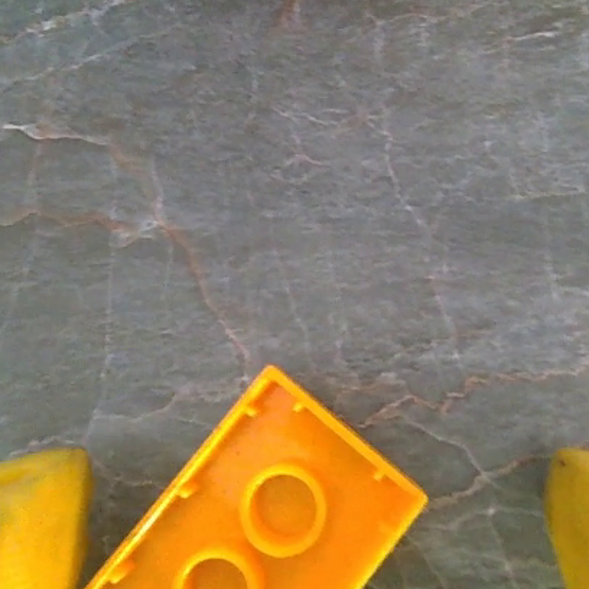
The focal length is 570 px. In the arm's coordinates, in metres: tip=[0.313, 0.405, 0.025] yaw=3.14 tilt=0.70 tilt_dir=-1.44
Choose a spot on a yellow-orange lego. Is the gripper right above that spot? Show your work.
Yellow-orange lego: pixel (286, 511)
Going straight down, the gripper lands at: (321, 477)
Gap right in the picture ≈ -0.004 m
Gap up in the picture ≈ -0.004 m
Picture right, in the arm's axes = (cos(yaw), sin(yaw)) = (cos(3.14), sin(3.14)) = (-1.000, 0.002)
Picture up, in the arm's axes = (-sin(yaw), cos(yaw)) = (-0.002, -1.000)
Move = gap right × picture right + gap up × picture up = -0.004 × (-1.000, 0.002) + (-0.004) × (-0.002, -1.000) = (0.004, 0.004) m
Goal = tip + move = (0.313, 0.405) + (0.004, 0.004) = (0.317, 0.409) m
Length of the move = √(0.004² + 0.004²) = 0.006 m
Lined up (within 0.02 m)? 0.006 < 0.02, so yes
